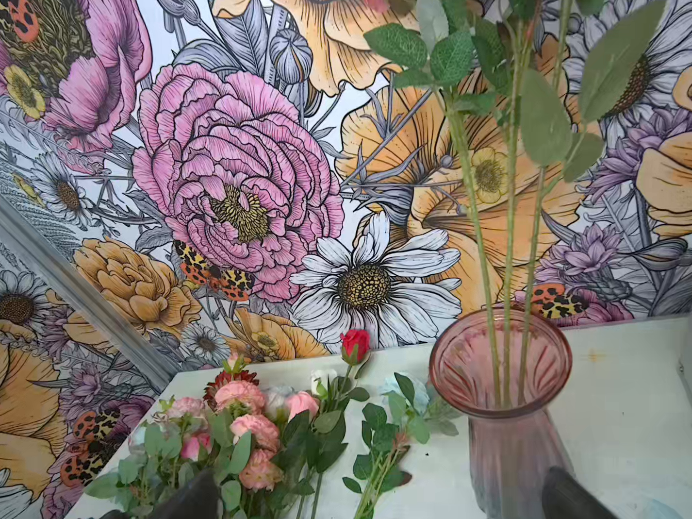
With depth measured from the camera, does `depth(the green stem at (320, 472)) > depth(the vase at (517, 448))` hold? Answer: yes
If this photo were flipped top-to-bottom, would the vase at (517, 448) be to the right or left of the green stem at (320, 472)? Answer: right
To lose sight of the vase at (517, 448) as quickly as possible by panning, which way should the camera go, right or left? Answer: left
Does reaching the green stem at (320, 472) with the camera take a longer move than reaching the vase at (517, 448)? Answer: yes
